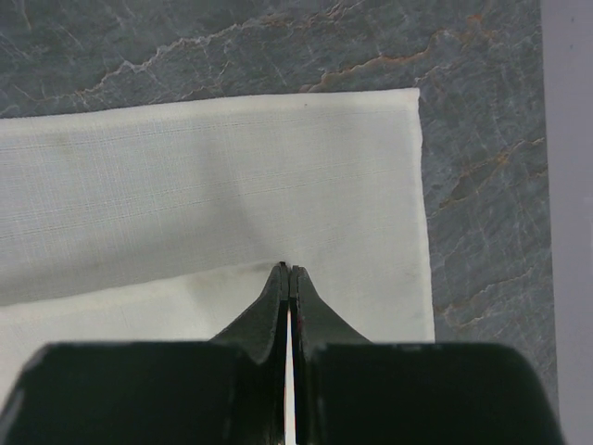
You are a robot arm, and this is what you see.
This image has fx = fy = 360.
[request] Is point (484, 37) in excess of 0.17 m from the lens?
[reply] yes
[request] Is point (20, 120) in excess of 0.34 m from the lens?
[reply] no
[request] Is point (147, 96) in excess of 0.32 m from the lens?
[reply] no
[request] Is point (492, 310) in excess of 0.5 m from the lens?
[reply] no
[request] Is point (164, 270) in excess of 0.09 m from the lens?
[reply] yes
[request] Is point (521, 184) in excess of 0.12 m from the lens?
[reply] yes
